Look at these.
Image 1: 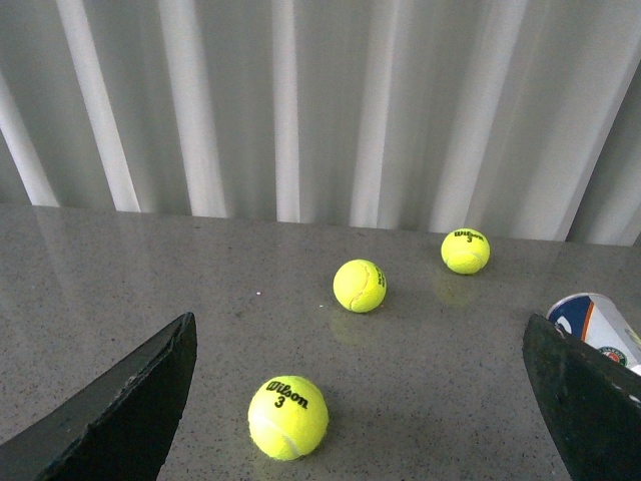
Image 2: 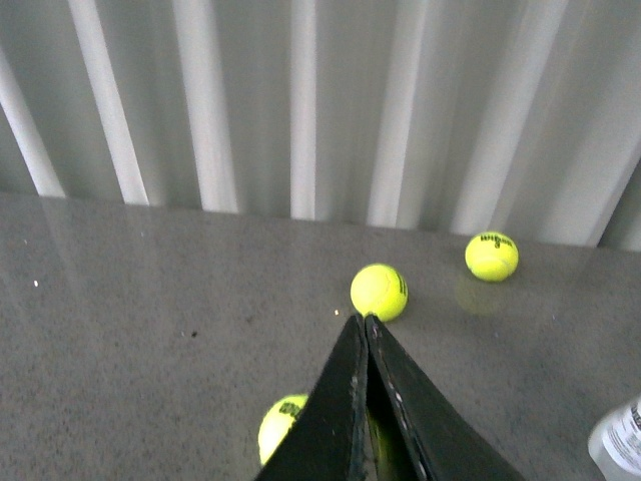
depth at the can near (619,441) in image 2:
31.5cm.
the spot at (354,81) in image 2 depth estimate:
56.6cm.
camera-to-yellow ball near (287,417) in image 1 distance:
32.0cm.
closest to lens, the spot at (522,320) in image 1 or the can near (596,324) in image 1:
The can near (596,324) in image 1.
